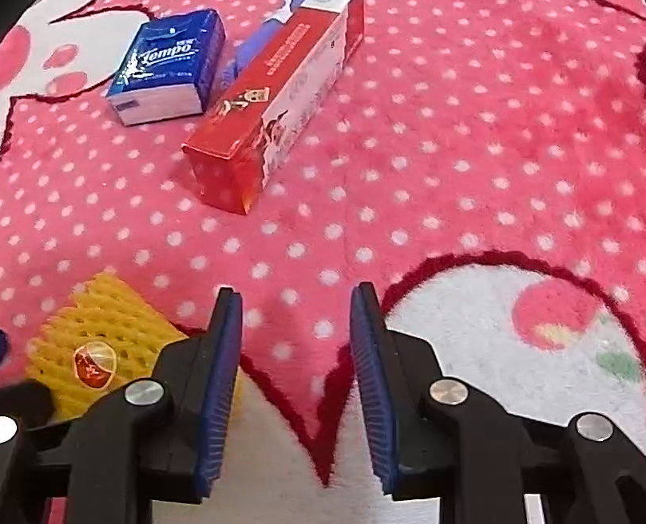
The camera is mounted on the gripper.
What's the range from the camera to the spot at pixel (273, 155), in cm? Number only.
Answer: 21.2
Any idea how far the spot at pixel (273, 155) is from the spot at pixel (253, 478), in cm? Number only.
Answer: 13.4
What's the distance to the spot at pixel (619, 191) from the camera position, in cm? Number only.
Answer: 18.2
